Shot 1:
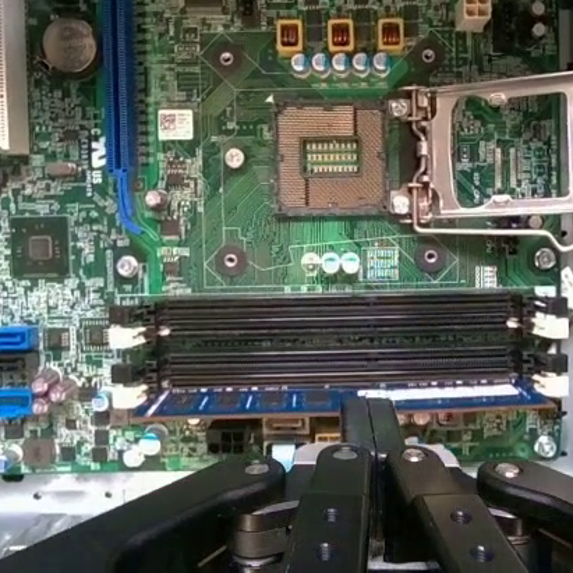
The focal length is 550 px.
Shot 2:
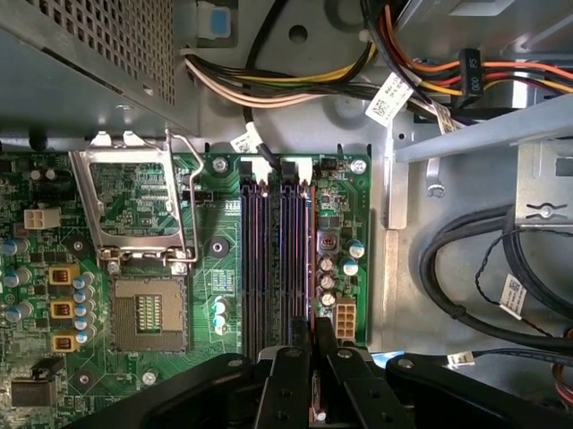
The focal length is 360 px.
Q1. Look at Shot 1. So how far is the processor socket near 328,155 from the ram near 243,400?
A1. Around 9.3 centimeters.

